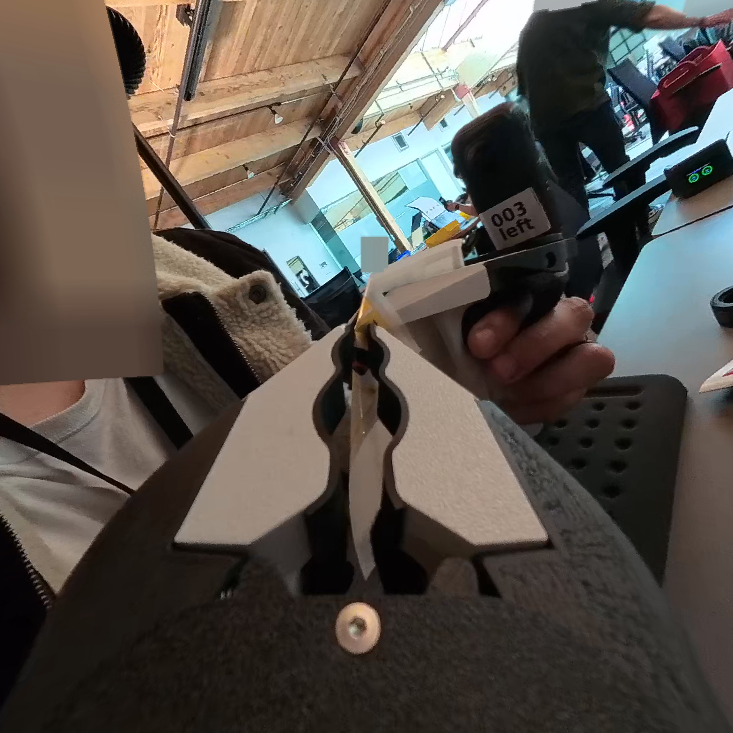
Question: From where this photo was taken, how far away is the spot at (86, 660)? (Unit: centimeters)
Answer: about 5.0 centimeters

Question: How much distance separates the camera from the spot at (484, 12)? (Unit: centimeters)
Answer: about 491.7 centimeters

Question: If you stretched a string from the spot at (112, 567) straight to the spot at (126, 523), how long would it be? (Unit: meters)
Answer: about 0.008 meters

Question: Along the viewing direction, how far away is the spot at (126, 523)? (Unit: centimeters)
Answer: about 6.7 centimeters

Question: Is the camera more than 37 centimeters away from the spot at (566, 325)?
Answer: no

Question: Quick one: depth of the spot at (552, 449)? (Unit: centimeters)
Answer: about 29.3 centimeters

